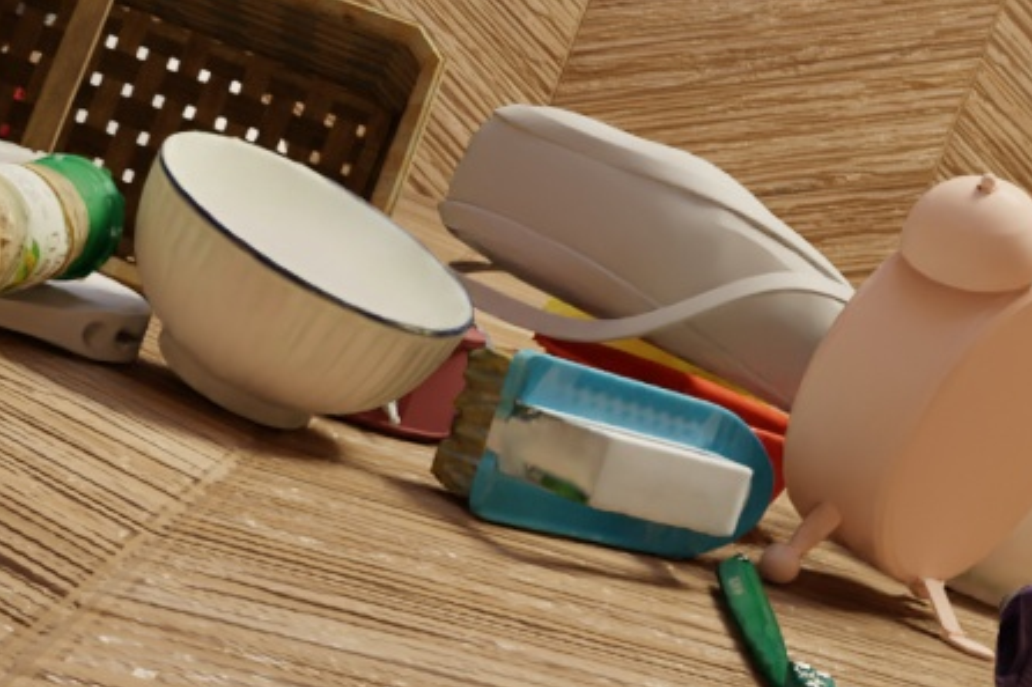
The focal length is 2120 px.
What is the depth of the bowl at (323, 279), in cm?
70.7
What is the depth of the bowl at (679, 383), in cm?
86.8
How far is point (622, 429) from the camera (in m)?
0.677
